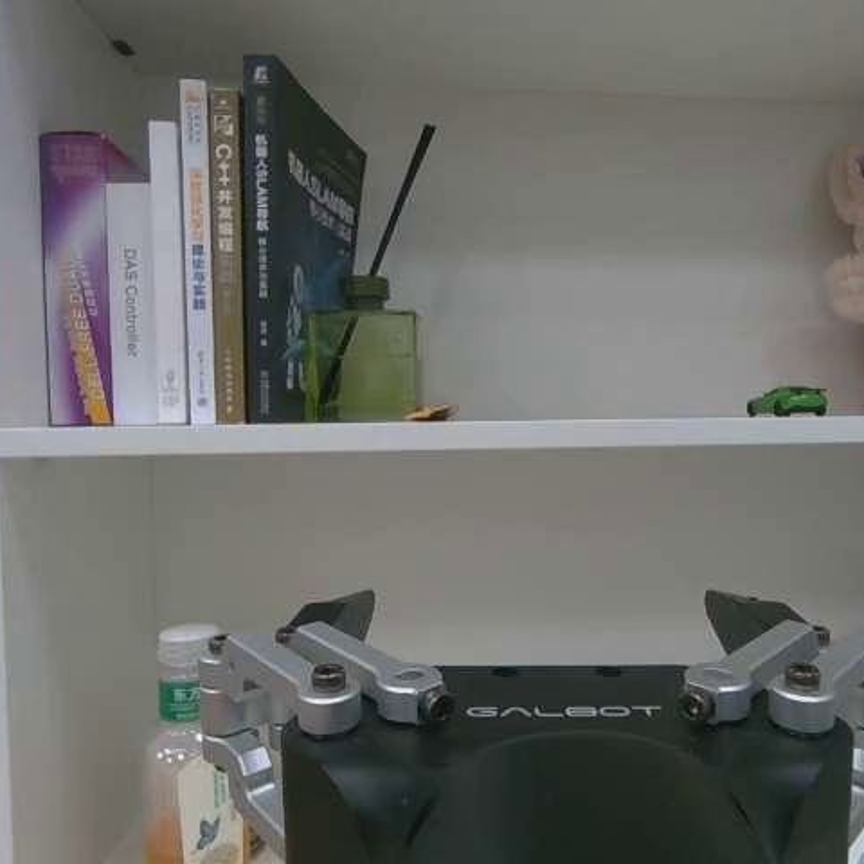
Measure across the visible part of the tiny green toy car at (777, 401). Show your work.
Actual span ≈ 6.5 cm
Edges: (751, 401), (827, 401)
Span in pixels = 827 - 751 = 76 px
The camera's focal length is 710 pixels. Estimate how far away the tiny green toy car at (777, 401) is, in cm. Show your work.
Distance = focal length · actual span / span in pixels = 710 · 6.5 / 76 = 60.7 cm
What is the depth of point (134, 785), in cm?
61.3
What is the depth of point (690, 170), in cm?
71.2
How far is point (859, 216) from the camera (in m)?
0.67
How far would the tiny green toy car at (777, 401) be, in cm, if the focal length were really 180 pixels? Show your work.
Distance = focal length · actual span / span in pixels = 180 · 6.5 / 76 = 15.4 cm
